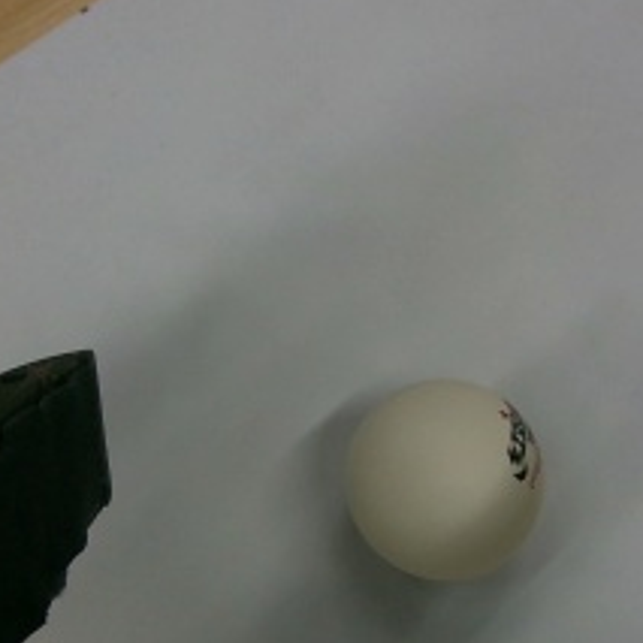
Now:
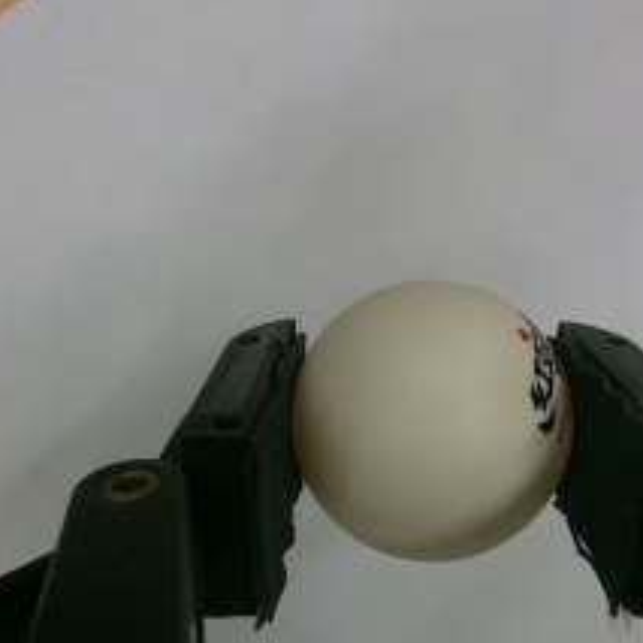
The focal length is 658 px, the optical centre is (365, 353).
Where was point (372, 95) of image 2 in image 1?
[460, 122]
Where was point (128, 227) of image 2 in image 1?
[170, 265]
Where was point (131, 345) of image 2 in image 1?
[164, 404]
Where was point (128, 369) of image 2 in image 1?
[159, 434]
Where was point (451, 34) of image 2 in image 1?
[551, 58]
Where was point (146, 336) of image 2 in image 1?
[183, 394]
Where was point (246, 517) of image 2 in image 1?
on the gripper
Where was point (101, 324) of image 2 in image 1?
[130, 377]
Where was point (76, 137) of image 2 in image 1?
[119, 162]
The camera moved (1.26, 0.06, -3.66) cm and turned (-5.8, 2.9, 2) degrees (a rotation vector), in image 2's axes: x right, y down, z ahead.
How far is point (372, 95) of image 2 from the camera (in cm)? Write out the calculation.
Same point in image 1: (460, 122)
Lens distortion: small
Without the rotation = (460, 122) rotated by (5.8, -2.9, -2) degrees = (420, 43)
Disparity in y = 43 - 95 = -52 px
Pixels from centre = 43 - 353 = -310 px
Depth = (focal length * move down - pixels from centre * move ahead) / disparity = (658 * 0.06 - (-310) * (-3.66)) / (-52) = (39.48 - 1134.6) / (-52) = -1095.12 / (-52) = 21.1 cm
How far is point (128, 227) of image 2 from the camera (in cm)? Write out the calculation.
Same point in image 1: (170, 265)
Lens distortion: small
Without the rotation = (170, 265) rotated by (5.8, -2.9, -2) degrees = (125, 202)
Disparity in y = 202 - 227 = -25 px
Pixels from centre = 202 - 353 = -151 px
Depth = (focal length * move down - pixels from centre * move ahead) / disparity = (658 * 0.06 - (-151) * (-3.66)) / (-25) = (39.48 - 552.66) / (-25) = -513.18 / (-25) = 20.5 cm
